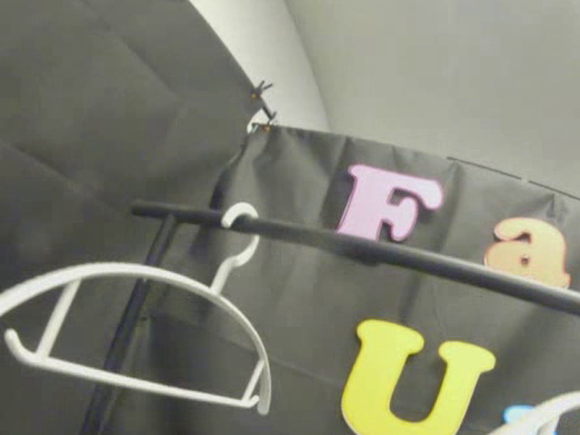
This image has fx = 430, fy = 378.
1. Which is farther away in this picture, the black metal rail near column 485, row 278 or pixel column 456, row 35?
Between pixel column 456, row 35 and the black metal rail near column 485, row 278, the one that lies farther from the camera is pixel column 456, row 35.
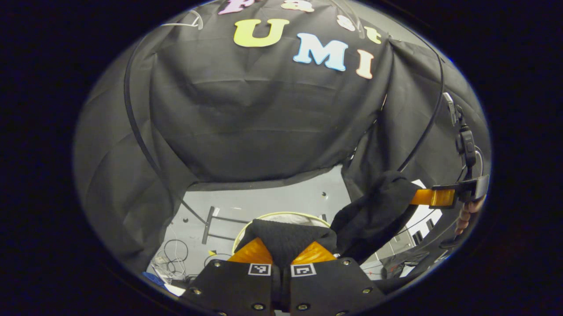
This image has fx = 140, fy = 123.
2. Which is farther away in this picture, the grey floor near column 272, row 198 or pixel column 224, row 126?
Between pixel column 224, row 126 and the grey floor near column 272, row 198, the one that lies farther from the camera is the grey floor near column 272, row 198.
